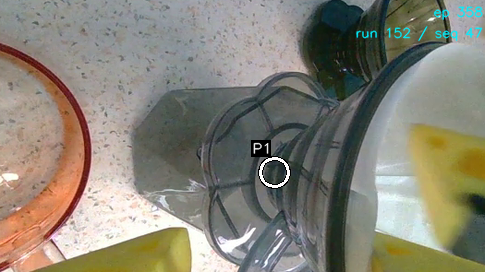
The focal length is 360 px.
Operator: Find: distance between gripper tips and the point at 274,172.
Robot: 0.054 meters
